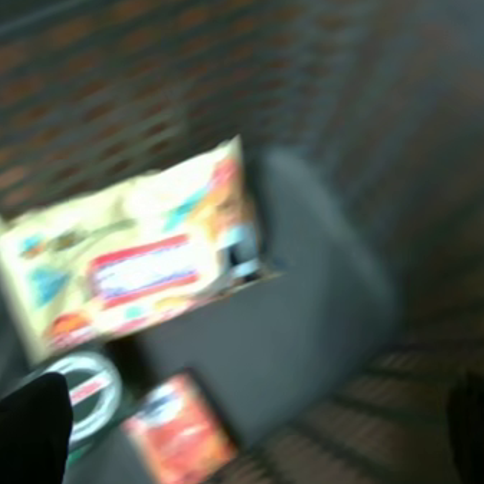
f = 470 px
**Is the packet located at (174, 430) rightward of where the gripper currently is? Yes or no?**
no

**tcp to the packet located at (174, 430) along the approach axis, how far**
0.177 m

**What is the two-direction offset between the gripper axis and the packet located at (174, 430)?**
left: 0.061 m, down: 0.212 m

